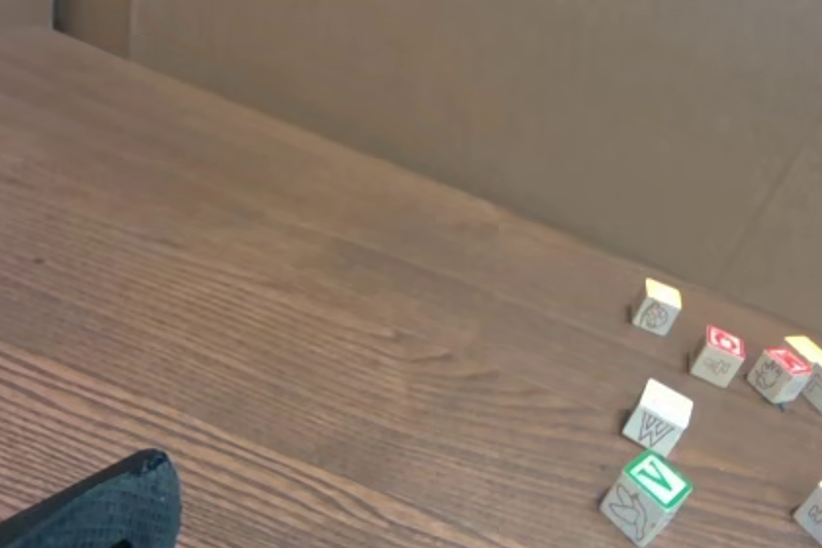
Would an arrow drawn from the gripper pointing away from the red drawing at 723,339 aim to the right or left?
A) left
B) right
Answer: A)
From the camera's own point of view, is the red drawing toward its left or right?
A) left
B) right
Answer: B)
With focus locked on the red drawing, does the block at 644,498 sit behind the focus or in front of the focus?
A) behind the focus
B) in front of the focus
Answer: B)
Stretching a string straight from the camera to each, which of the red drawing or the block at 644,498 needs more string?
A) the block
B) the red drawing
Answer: B)
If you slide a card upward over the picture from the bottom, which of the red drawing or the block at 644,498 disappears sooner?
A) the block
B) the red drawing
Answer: A)
